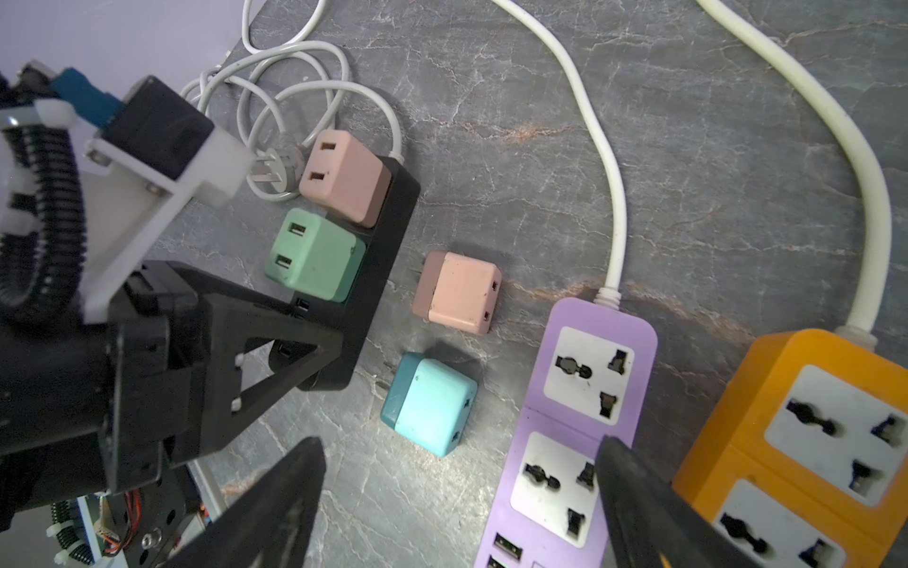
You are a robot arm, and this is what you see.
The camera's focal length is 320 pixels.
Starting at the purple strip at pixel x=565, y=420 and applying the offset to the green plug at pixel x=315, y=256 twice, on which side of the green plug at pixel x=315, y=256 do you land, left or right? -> left
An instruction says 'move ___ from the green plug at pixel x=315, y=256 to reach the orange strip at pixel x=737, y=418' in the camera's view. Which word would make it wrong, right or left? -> left
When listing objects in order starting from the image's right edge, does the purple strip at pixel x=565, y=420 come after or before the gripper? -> before
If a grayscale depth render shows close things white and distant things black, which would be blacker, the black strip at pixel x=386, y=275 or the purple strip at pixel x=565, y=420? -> the black strip
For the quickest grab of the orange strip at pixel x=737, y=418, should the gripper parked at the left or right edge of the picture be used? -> right
